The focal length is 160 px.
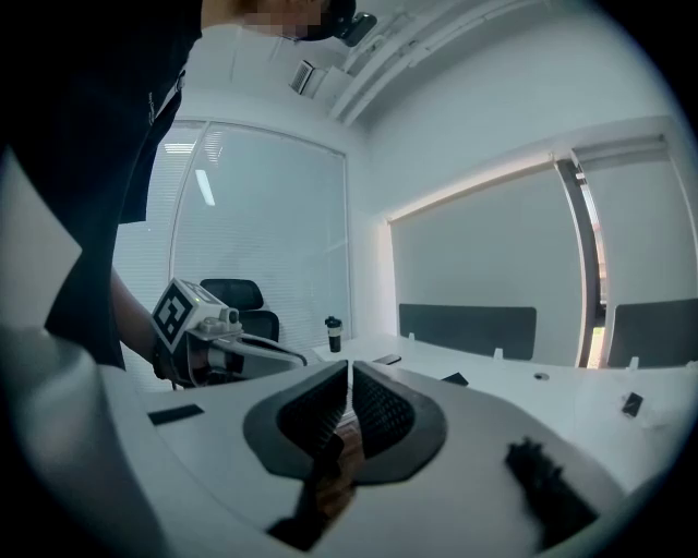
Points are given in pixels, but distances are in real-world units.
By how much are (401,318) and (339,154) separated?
1553 millimetres

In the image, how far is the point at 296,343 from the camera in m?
1.009

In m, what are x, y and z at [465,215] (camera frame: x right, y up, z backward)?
(0.746, 0.411, -0.908)

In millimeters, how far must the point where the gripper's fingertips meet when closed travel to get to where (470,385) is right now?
669

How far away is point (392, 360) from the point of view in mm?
757

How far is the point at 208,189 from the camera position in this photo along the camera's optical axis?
770 mm

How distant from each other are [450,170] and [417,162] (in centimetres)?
31.3

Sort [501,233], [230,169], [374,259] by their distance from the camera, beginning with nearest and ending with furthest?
1. [501,233]
2. [230,169]
3. [374,259]

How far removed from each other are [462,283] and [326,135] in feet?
5.633

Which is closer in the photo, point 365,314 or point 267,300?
point 267,300

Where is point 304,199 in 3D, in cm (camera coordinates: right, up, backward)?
(-34.2, 58.4, -113.5)

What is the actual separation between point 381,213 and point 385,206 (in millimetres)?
76

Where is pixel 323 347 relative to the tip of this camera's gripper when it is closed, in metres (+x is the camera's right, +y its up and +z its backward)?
(-0.173, -0.402, -0.921)

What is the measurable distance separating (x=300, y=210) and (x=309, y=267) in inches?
16.53

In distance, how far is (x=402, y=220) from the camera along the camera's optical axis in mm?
1346

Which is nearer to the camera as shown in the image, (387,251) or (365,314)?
(365,314)

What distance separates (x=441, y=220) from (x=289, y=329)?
1280 millimetres

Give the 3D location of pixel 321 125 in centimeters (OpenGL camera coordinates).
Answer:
(-28.6, 147.5, -124.0)

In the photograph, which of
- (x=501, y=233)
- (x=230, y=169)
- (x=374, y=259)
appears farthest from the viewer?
(x=374, y=259)

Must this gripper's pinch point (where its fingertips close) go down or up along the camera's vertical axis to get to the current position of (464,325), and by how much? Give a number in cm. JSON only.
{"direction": "down", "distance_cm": 19.6}

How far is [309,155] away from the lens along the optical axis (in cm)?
117.3

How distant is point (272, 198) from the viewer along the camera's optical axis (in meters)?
1.000

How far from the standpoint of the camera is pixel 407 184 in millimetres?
1122

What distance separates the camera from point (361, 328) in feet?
4.171

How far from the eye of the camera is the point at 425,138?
0.948 m

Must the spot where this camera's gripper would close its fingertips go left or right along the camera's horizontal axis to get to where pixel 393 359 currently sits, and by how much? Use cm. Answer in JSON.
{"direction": "right", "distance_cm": 22.1}

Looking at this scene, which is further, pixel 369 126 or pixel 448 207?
pixel 369 126
